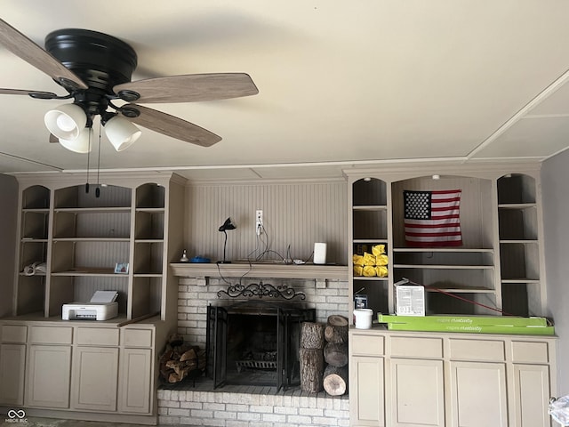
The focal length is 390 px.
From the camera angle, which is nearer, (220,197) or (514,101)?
(514,101)

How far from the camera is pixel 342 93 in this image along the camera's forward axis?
78.6 inches

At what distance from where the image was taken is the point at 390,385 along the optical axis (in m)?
3.41

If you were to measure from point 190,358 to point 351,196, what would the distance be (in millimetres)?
2334

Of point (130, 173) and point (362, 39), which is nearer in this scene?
point (362, 39)

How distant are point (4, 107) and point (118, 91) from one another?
1289mm

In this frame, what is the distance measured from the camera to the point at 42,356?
3932mm

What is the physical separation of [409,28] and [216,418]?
3.75 meters

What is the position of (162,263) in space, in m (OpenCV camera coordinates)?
(-1.39, 0.57, 4.42)

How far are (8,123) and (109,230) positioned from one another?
2255 millimetres

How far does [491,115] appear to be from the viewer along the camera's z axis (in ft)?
7.56

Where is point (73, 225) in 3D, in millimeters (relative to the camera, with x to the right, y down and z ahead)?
(-2517, 143, 4625)

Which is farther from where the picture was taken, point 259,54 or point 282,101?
point 282,101

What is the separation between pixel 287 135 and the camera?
9.09 ft

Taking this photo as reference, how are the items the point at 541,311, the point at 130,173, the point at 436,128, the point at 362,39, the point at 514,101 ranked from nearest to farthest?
1. the point at 362,39
2. the point at 514,101
3. the point at 436,128
4. the point at 541,311
5. the point at 130,173

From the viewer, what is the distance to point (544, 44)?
1.50 m

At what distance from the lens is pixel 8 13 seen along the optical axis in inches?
52.0

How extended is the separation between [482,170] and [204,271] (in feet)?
9.63

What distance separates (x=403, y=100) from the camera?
208cm

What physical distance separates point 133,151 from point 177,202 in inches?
45.4

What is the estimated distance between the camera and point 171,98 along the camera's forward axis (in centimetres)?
147

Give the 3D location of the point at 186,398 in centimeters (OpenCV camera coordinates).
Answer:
(-97, 182, 384)

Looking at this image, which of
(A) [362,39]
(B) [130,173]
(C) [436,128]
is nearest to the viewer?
(A) [362,39]
